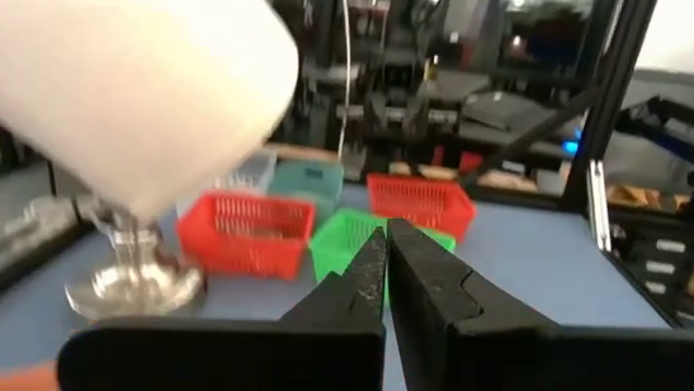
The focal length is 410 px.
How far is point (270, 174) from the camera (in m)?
0.631
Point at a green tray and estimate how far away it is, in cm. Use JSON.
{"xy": [339, 239], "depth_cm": 50.0}
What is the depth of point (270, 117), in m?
0.284
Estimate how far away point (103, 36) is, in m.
0.222
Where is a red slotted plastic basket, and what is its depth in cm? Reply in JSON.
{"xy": [263, 251], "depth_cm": 46.5}
